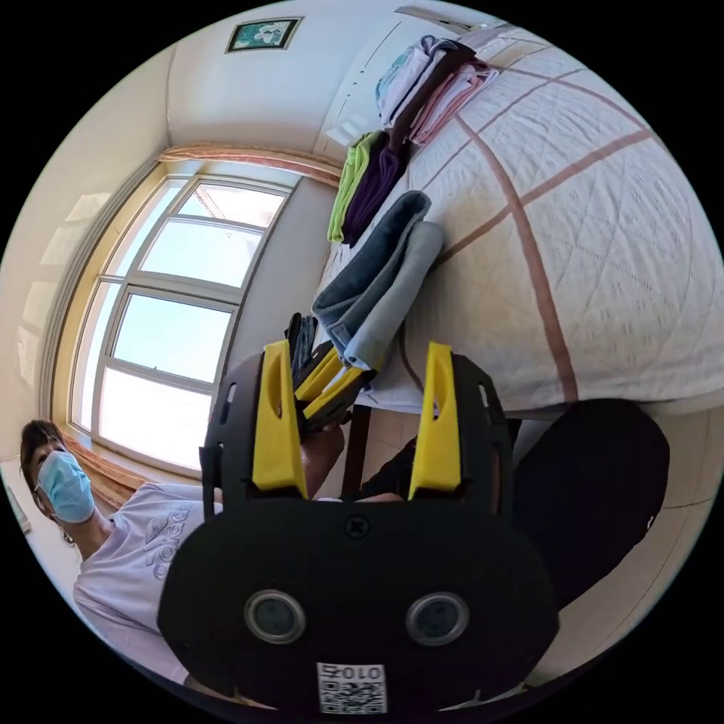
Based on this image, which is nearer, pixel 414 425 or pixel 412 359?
pixel 412 359

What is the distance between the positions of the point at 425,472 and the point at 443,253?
8.21 inches

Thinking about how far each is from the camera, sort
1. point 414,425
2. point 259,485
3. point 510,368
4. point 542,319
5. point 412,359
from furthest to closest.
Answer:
1. point 414,425
2. point 412,359
3. point 510,368
4. point 542,319
5. point 259,485

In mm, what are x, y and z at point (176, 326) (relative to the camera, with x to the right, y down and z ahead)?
(-1265, -305, 1098)

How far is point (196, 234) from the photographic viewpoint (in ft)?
3.770

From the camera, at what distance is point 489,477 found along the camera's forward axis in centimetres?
5.8

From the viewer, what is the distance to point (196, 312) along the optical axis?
3.795 ft

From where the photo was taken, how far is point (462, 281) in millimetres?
165

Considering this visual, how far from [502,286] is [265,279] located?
4.679 ft

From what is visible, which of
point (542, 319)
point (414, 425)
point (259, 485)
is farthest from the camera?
point (414, 425)

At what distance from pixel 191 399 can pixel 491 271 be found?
1.580m

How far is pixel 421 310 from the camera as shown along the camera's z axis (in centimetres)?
22.2

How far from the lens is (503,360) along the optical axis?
140mm

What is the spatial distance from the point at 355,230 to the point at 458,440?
635 mm

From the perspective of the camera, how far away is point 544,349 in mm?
107

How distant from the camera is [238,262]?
1272mm

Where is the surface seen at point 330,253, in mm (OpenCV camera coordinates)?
(-181, -684, 1121)

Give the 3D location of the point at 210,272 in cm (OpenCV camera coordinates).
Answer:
(-108.6, -70.2, 118.7)

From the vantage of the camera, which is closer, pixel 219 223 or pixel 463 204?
pixel 463 204

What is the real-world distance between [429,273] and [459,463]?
0.674ft

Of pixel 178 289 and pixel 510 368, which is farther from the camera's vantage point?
pixel 178 289

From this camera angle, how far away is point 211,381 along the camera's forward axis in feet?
3.849

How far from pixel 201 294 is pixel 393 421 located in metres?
1.514
